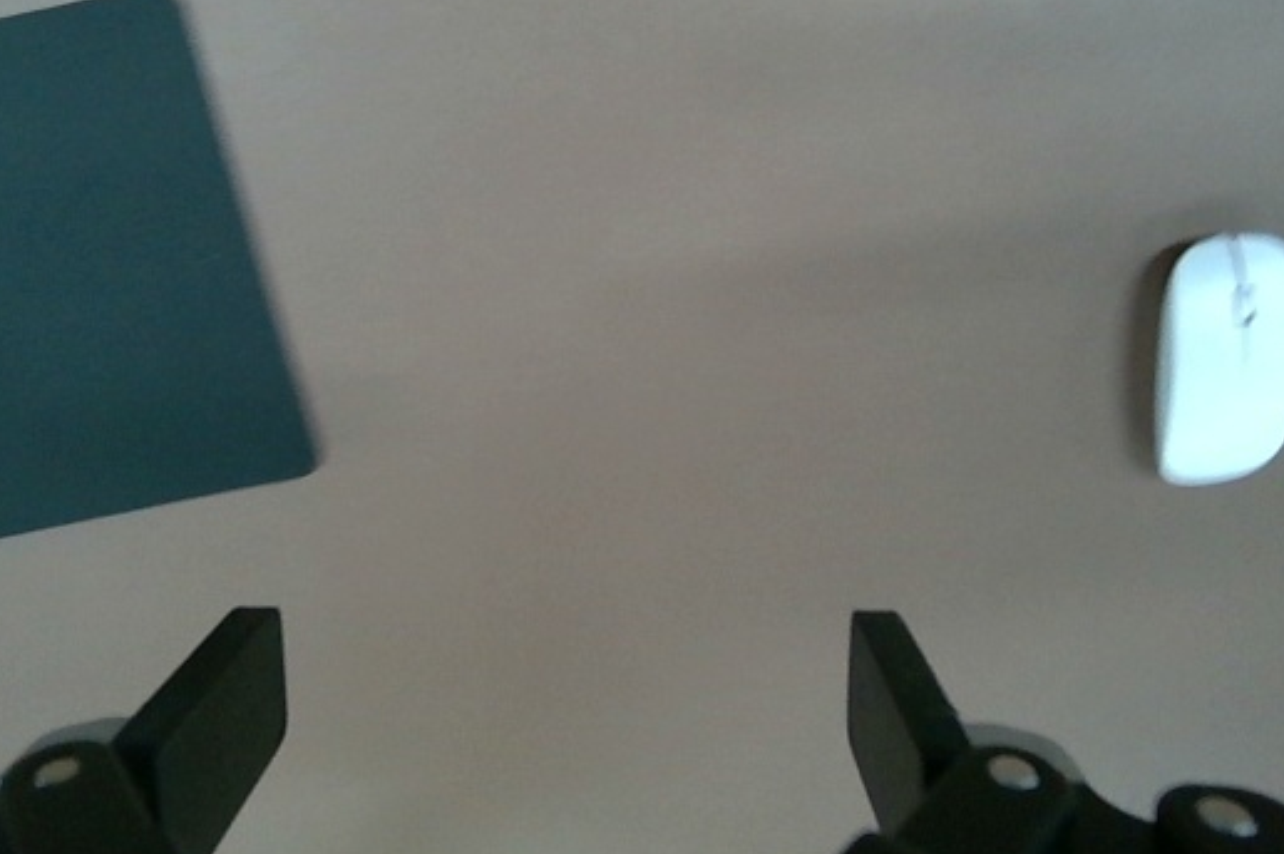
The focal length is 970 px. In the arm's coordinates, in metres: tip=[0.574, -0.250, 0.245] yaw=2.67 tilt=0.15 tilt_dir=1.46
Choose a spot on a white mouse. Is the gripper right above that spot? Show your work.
White mouse: at (1233, 323)
Spot straight below the gripper: (569, 312)
Gap right in the image ≈ 0.277 m
Gap up in the image ≈ -0.009 m
Image right, in the arm's axes = (cos(yaw), sin(yaw)) = (cos(2.67), sin(2.67)) = (-0.891, 0.454)
Image up, in the arm's axes = (-sin(yaw), cos(yaw)) = (-0.454, -0.891)
Move = gap right * image right + gap up * image up = 0.277 * (-0.891, 0.454) + (-0.009) * (-0.454, -0.891) = (-0.243, 0.134) m
Goal = tip + move = (0.574, -0.250) + (-0.243, 0.134) = (0.331, -0.116) m
Distance to move = sqrt((-0.243)^2 + 0.134^2) = 0.277 m
Lined up (within 0.02 m)? 0.277 >= 0.02, so no
